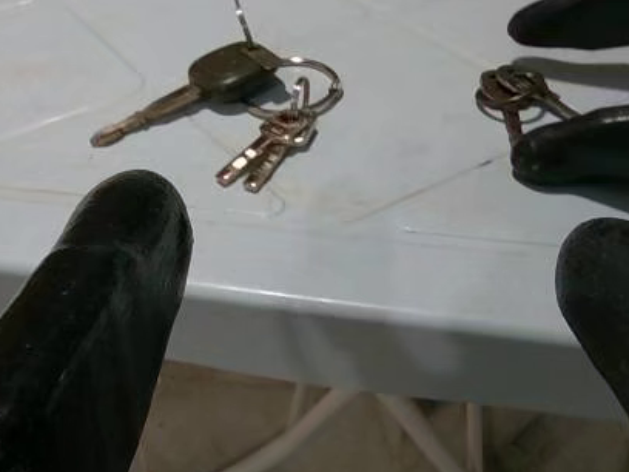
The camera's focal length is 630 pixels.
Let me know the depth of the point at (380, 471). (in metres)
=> 0.864 metres
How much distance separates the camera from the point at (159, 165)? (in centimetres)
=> 22.8 centimetres
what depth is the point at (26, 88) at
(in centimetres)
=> 26.8 centimetres
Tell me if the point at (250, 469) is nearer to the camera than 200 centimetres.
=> yes
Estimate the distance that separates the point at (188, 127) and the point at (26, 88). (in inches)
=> 3.2 inches
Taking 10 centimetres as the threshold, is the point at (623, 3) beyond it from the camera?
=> yes
